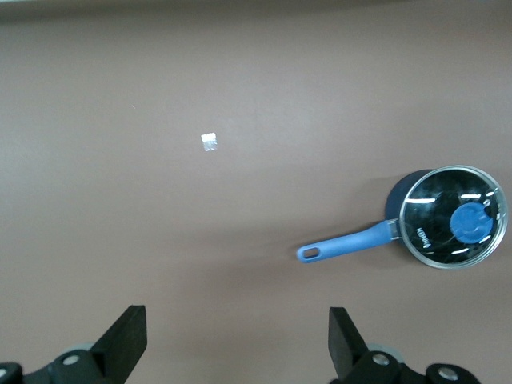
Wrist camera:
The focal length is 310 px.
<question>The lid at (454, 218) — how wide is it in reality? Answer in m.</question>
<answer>0.175</answer>
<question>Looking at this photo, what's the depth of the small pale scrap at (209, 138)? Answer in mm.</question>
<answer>586</answer>
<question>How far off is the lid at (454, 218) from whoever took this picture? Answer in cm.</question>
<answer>45.7</answer>
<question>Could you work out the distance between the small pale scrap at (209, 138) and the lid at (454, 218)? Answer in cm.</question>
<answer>42.9</answer>
